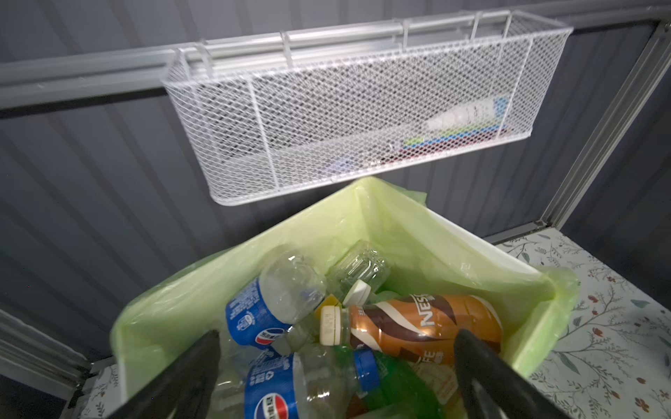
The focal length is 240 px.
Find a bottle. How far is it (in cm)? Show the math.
Pixel: (411, 326)
Opposite edges: (320, 325), (501, 331)
Span in pixels = √((501 - 320)² + (331 - 325)²) = 181 px
Real span ≈ 15.6 cm
Distance = focal length · real span / span in pixels = 240 · 15.6 / 181 = 20.7 cm
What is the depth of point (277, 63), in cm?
26.3
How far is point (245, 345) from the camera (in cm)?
23.5
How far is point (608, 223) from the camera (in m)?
0.567
